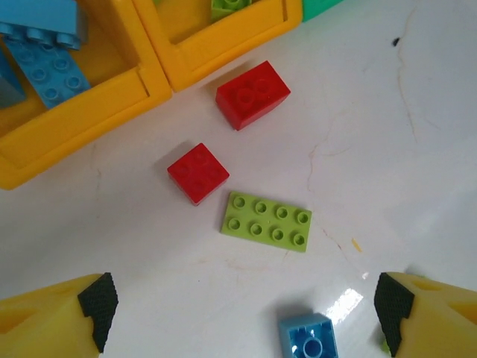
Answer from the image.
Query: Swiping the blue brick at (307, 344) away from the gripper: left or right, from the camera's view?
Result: right
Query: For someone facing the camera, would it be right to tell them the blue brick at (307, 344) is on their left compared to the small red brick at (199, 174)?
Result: yes
